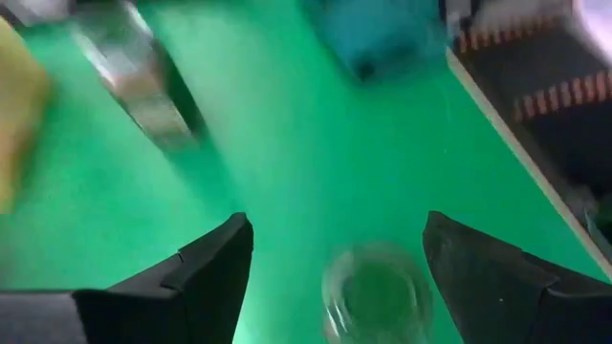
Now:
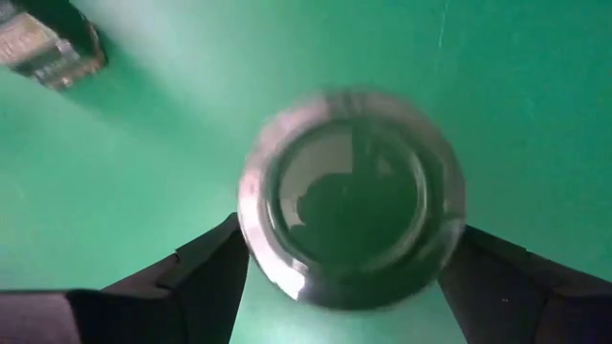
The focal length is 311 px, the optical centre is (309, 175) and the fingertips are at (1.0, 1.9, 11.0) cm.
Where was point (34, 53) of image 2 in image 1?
[166, 130]
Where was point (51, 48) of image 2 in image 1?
[178, 129]
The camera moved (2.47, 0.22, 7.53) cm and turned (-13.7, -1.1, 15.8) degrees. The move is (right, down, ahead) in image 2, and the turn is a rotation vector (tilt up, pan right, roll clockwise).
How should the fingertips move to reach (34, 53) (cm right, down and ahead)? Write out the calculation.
Match in image 1: (166, 130)
Lens distortion: small
With the camera's turn undone = (166, 130) rotated by (13.7, 1.1, -15.8) degrees = (149, 95)
Shift in x = 149 - 34 = 115 px
Pixels from centre = 149 - 309 = -160 px
Depth = (focal length × move right - pixels from centre × move ahead) / shift = (311 × 2.47 - (-160) × 7.53) / 115 = (768.17 - (-1204.8)) / 115 = 1972.97 / 115 = 17.2 cm
Right of the camera ≈ -15.4 cm
Down from the camera ≈ -6.8 cm
From the fingertips = (right, down, depth) - fingertips = (-15.4, -6.8, 17.2) - (1.0, 1.9, 11.0) = (-16.4, -8.7, 6.2) cm
Between the fingers? no
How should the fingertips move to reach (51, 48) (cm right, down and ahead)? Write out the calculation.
Match in image 1: (178, 129)
Lens distortion: small
With the camera's turn undone = (178, 129) rotated by (13.7, 1.1, -15.8) degrees = (160, 90)
Shift in x = 160 - 51 = 109 px
Pixels from centre = 160 - 309 = -149 px
Depth = (focal length × move right - pixels from centre × move ahead) / shift = (311 × 2.47 - (-149) × 7.53) / 109 = (768.17 - (-1121.97)) / 109 = 1890.14 / 109 = 17.3 cm
Right of the camera ≈ -14.5 cm
Down from the camera ≈ -7.2 cm
From the fingertips = (right, down, depth) - fingertips = (-14.5, -7.2, 17.3) - (1.0, 1.9, 11.0) = (-15.5, -9.1, 6.3) cm
Between the fingers? no
